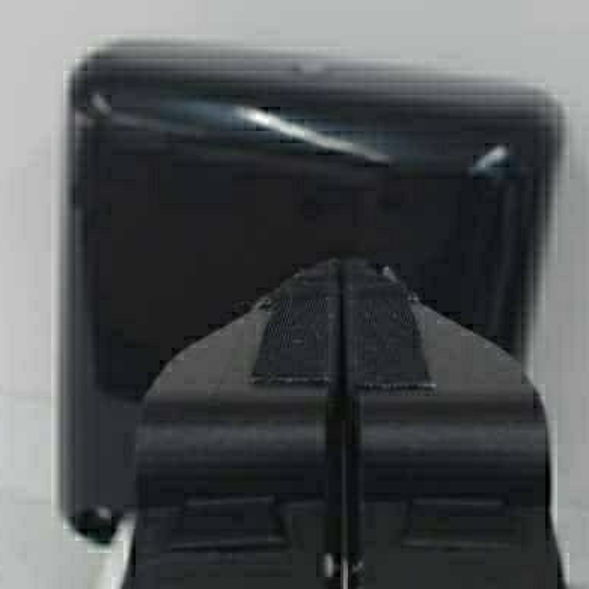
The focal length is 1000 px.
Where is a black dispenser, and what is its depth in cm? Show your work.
Position in the image: (309, 229)
Edges: (61, 314), (529, 314)
Size in the image = 529 − 61 = 468 px
Real size ≈ 29.8 cm
Depth = focal length × real size / size in the image = 1000 × 29.8 / 468 = 63.7 cm
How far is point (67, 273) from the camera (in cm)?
62.2
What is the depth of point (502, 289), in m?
0.589
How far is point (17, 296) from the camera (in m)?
0.819
